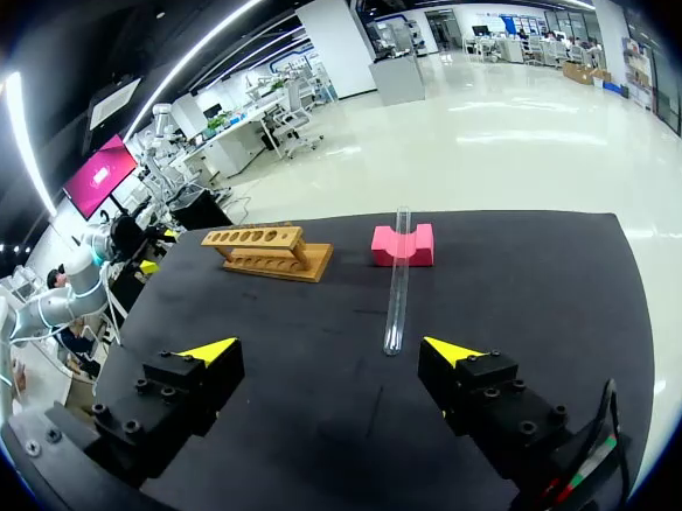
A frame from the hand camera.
Need the farther of pixel (271, 261) and pixel (481, 386) from the camera. Pixel (271, 261).
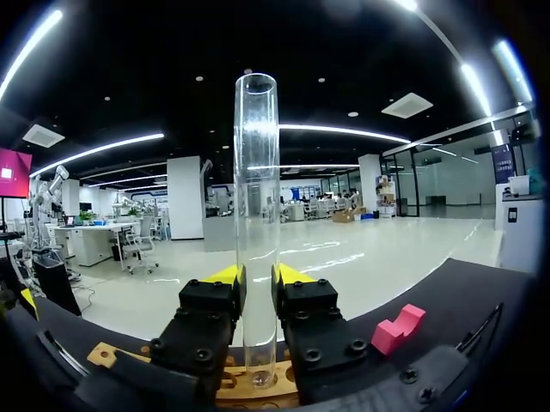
Need the farther of pixel (204, 299) and pixel (381, 314) from the camera. Pixel (381, 314).
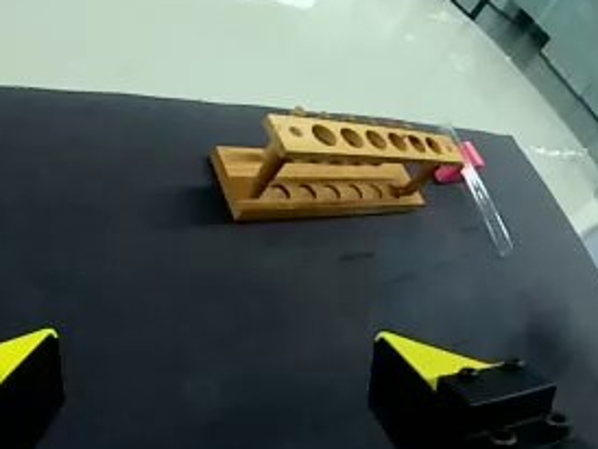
Need the farther of pixel (138, 306) and pixel (498, 356) from the camera. Pixel (498, 356).
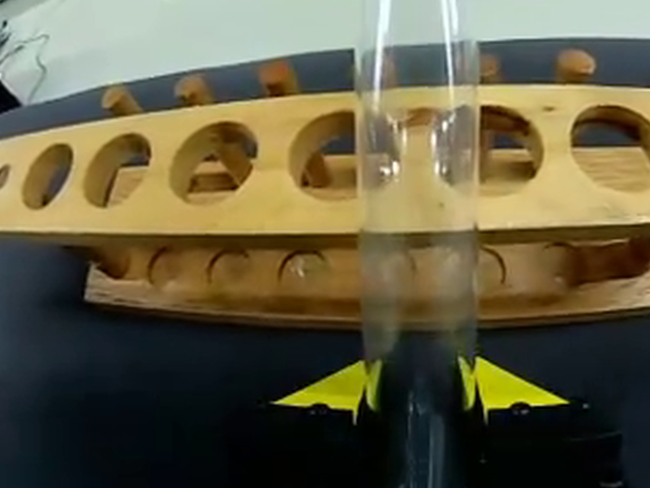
Need the farther of pixel (152, 167) and pixel (644, 329) from the camera. Pixel (644, 329).
